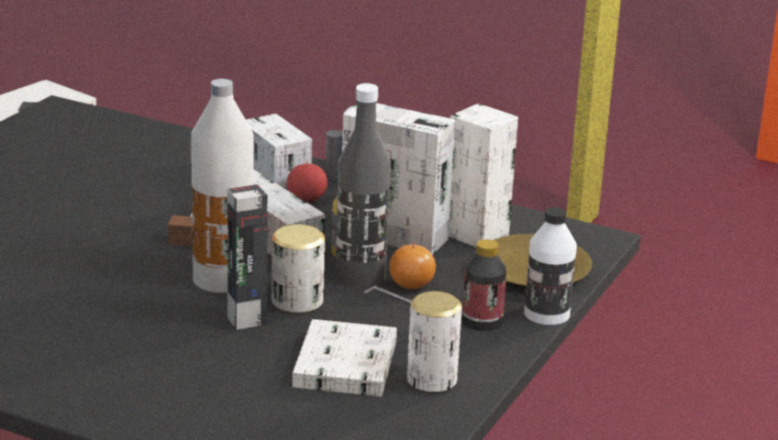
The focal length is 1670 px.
From where the picture was taken, the spot at pixel (306, 157) is about 9.1ft away.
From where the picture was taken, the can @ (434, 342) is about 7.1ft away.
From where the picture was taken, the box @ (482, 174) is about 8.4ft away.
From where the picture was taken, the spot at pixel (261, 266) is about 7.6ft away.
From where the picture was taken, the spot at pixel (572, 16) is about 20.8ft away.
From where the picture was taken, the spot at pixel (572, 239) is about 7.8ft away.
